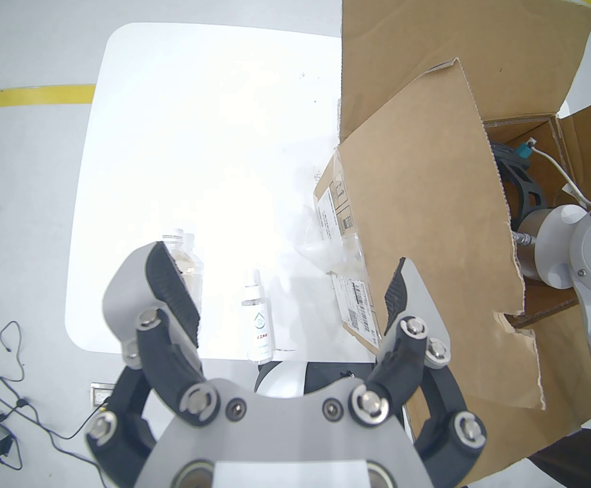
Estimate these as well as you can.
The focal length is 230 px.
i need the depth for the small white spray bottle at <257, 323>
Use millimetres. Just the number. 331
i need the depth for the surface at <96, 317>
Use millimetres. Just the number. 342
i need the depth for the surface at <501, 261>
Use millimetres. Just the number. 137
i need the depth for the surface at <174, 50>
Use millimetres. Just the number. 392
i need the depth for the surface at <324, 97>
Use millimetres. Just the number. 414
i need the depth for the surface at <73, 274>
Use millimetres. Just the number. 344
